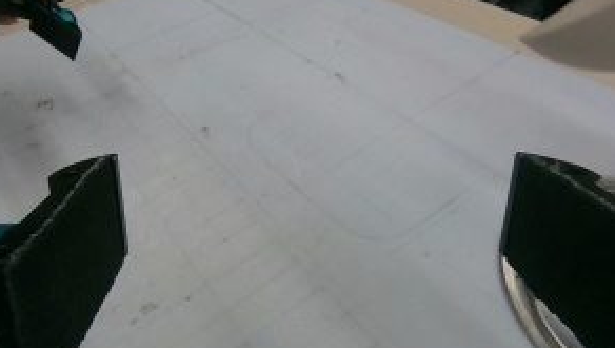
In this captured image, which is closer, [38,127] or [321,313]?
[321,313]

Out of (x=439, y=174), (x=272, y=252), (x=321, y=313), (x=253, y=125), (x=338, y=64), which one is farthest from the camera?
(x=338, y=64)

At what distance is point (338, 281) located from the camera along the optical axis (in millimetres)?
242

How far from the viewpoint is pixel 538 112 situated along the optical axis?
12.96 inches

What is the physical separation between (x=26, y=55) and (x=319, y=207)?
0.36 metres

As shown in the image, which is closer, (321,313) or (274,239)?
(321,313)

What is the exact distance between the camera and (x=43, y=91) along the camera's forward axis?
38.9 centimetres

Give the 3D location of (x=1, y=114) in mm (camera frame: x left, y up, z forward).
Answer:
(262, 50, 367)

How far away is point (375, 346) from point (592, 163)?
18.2 cm

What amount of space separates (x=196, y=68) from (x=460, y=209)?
0.25 m

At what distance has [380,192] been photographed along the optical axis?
11.18 inches

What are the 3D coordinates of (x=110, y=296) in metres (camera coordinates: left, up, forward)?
(0.107, -0.066, 0.240)

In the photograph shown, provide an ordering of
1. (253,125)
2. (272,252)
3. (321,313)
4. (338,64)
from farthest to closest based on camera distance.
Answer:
(338,64) > (253,125) > (272,252) > (321,313)

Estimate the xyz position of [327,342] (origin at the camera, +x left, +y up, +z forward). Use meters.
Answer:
(-0.009, -0.079, 0.220)

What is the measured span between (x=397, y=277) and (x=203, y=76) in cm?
24.2

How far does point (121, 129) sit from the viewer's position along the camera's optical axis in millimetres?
343

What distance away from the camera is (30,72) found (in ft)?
1.36

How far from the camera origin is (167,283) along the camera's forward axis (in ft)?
0.80

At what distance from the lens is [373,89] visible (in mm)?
361

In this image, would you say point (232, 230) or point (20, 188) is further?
point (20, 188)

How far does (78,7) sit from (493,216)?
0.54 metres

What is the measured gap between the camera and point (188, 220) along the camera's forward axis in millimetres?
275

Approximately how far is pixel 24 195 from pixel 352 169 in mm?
223
